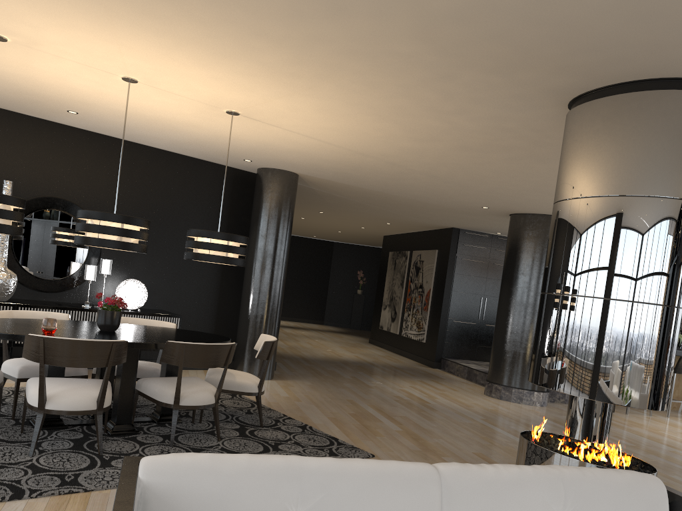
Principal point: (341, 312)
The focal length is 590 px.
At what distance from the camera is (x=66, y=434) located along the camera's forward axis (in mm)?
4308

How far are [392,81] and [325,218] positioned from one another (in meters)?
8.78

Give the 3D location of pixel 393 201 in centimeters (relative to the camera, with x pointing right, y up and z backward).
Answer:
(81, 169, -903)

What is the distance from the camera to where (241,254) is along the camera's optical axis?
5.07 m

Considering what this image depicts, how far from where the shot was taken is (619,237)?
3.36 m

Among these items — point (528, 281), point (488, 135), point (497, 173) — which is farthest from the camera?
point (528, 281)

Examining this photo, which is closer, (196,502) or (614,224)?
(196,502)

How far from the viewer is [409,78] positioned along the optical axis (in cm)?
376

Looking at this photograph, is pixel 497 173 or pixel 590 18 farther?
pixel 497 173

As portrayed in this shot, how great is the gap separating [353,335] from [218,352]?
39.7 ft

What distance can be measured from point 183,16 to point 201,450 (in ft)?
9.49

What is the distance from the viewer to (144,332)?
4.87 metres

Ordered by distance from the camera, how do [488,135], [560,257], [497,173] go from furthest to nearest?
1. [497,173]
2. [488,135]
3. [560,257]

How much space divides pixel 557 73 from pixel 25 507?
378 cm

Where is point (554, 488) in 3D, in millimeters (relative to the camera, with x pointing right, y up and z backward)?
(758, -626, -2087)

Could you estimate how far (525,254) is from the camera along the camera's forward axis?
8.48m

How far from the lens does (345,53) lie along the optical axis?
350 centimetres

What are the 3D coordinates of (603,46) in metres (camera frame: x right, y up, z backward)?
(1.33, 1.34, -2.97)

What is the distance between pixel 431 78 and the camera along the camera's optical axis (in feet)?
12.2

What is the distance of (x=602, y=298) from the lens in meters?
3.40

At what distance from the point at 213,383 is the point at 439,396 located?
405 centimetres

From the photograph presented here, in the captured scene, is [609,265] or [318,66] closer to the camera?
[609,265]

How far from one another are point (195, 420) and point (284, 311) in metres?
13.6
